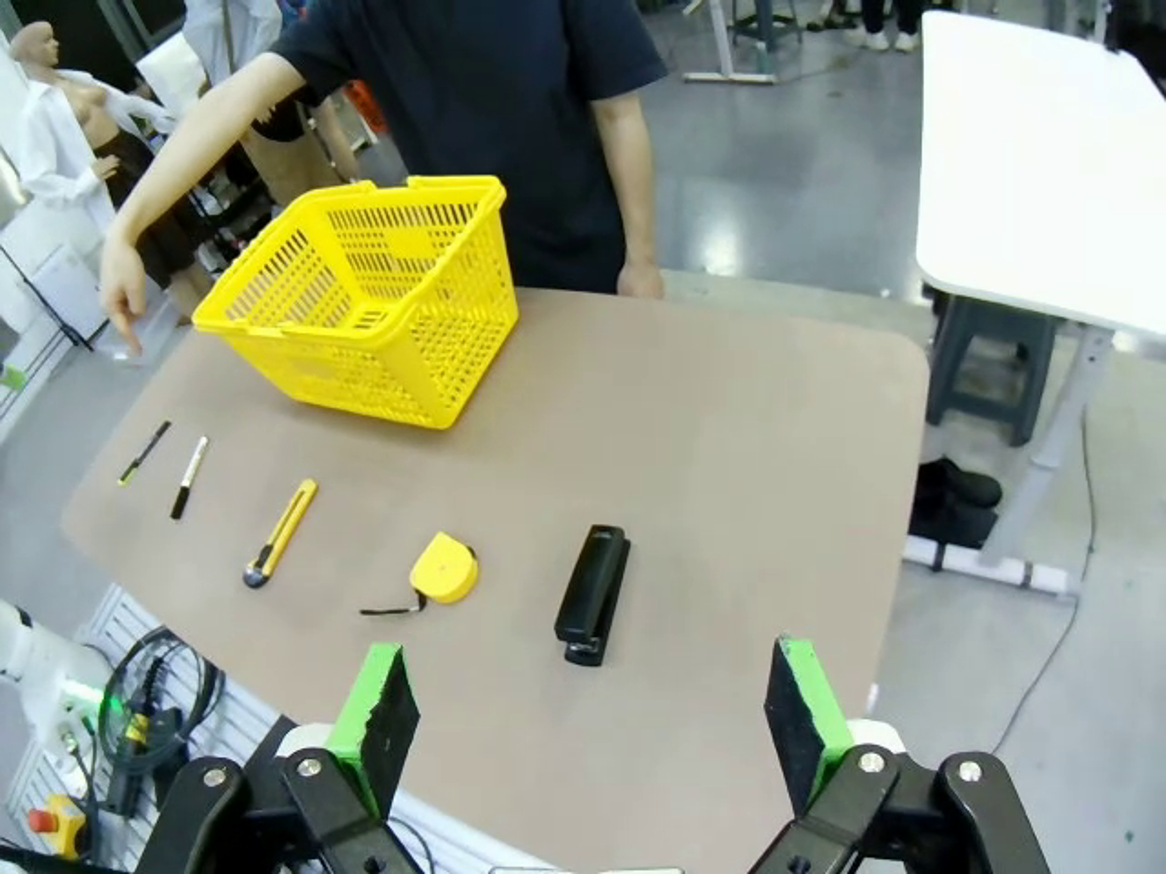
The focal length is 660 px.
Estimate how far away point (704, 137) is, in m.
2.721
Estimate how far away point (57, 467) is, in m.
2.613
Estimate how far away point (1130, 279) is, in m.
0.627
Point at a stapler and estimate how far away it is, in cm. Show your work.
Pixel: (593, 594)
Opposite edges: (573, 662), (607, 526)
Span in the image = sqrt((607 - 573)**2 + (662 - 526)**2) = 140 px
Real span ~ 11.9 cm
Depth = focal length * real span / span in the image = 660 * 11.9 / 140 = 56.1 cm
